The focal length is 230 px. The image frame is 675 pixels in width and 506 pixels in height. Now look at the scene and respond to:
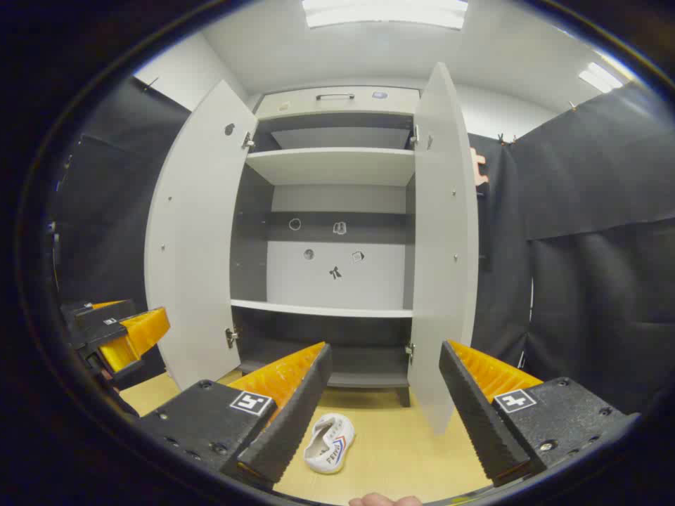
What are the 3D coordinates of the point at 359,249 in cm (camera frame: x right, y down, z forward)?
(7.5, -1.2, 76.9)

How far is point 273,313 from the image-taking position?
774 mm

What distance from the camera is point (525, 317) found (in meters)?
0.85

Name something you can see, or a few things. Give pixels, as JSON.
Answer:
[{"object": "shoe", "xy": [328, 433]}]

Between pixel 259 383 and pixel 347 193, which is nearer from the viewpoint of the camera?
pixel 259 383

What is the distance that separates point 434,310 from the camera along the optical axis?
0.32 metres

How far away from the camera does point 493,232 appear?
0.94m

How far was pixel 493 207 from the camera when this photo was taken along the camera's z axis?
950 millimetres

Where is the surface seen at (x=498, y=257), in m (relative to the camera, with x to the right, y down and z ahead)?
(0.802, 0.022, 0.924)

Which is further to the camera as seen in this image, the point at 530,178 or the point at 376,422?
the point at 530,178

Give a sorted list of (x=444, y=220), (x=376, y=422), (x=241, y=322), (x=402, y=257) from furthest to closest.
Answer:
(x=402, y=257) > (x=241, y=322) > (x=376, y=422) > (x=444, y=220)

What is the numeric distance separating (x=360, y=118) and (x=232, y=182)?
0.44 metres

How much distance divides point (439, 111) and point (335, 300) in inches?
27.43

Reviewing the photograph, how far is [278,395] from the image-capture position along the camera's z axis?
8.4cm

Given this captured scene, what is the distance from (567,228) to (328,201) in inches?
42.22

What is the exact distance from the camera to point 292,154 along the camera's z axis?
1.879ft

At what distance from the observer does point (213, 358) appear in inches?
16.26

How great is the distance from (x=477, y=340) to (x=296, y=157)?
3.998ft
